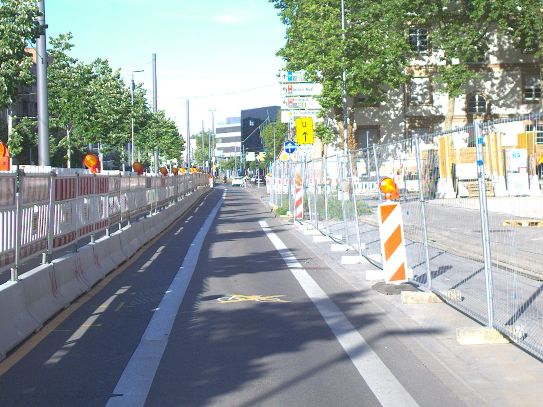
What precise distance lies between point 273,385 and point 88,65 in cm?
2968

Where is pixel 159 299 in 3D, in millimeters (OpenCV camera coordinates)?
(-1402, 1196, 15056)

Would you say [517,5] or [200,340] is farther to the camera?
[517,5]

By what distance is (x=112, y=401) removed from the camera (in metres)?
8.28

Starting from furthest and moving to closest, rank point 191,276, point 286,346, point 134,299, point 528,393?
point 191,276 > point 134,299 > point 286,346 > point 528,393

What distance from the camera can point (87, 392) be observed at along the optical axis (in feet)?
28.4

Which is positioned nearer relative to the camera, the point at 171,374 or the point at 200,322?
the point at 171,374

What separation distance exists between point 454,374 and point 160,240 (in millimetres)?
18426

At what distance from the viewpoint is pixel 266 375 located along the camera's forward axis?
9.46m

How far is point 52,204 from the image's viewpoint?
43.2 feet

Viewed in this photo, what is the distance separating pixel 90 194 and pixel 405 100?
61.5 meters

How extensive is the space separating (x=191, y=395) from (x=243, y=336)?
3155 millimetres

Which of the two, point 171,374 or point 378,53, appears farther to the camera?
point 378,53

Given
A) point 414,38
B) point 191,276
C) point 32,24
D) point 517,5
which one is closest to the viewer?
point 191,276

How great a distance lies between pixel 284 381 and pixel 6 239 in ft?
9.93

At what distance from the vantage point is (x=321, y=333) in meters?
12.0

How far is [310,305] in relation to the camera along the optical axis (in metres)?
14.6

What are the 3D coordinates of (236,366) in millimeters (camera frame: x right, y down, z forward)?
(-289, 1335, 9893)

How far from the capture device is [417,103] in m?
76.5

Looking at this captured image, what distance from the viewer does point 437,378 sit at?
371 inches

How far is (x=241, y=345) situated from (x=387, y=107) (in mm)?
66306

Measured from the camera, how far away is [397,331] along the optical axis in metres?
12.2

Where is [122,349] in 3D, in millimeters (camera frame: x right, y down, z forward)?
(-1322, 1286, 10669)
